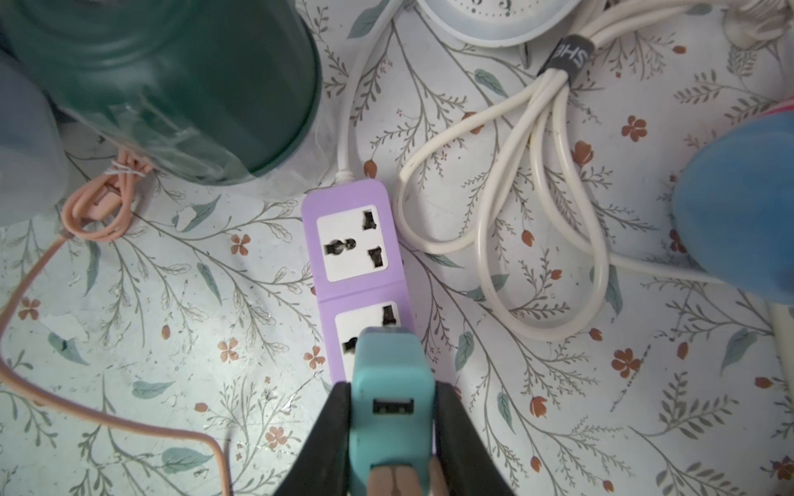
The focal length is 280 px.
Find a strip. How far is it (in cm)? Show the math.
Position in the image: (350, 197)
Edge pixels: (314, 288), (404, 270)
Size in the image = √((404 - 314)² + (288 - 270)²) = 92 px
True size ≈ 4.9 cm
Depth = focal length · true size / size in the image = 280 · 4.9 / 92 = 14.9 cm
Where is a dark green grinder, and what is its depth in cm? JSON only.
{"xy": [172, 86], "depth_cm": 8.0}
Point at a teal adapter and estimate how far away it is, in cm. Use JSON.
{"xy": [388, 365], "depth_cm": 8.6}
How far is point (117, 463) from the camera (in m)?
0.170
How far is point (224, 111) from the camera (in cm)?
9.2
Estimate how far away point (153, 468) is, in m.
0.170
